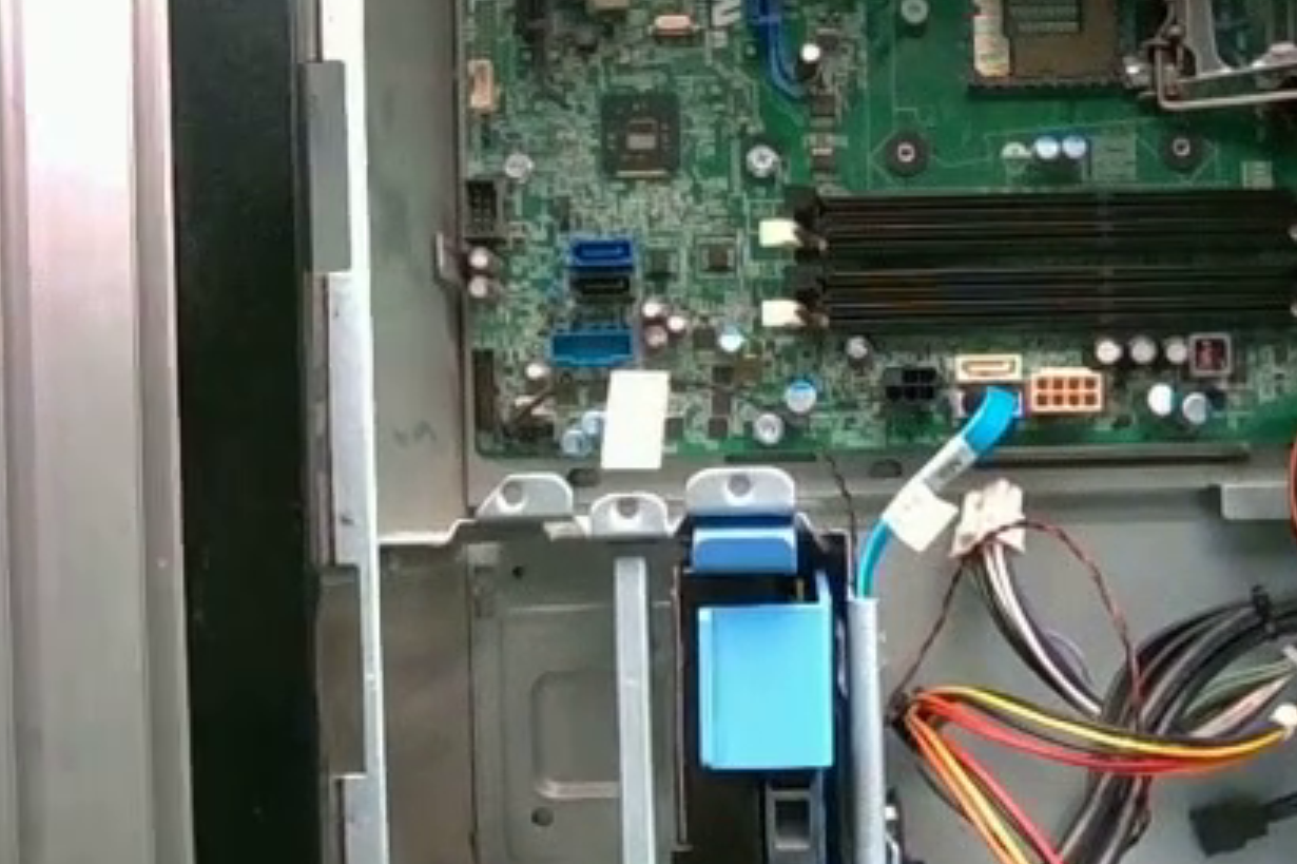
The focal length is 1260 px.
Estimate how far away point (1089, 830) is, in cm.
28.9
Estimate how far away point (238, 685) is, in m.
0.18
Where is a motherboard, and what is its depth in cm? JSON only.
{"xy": [899, 90], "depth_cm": 34.1}
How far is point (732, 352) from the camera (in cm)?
34.0
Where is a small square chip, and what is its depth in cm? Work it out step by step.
Pixel: (640, 121)
Opposite edges: (640, 93), (640, 178)
Apparent span = 178 − 93 = 85 px
True span ≈ 2.3 cm
Depth = focal length × true span / apparent span = 1260 × 2.3 / 85 = 34.1 cm
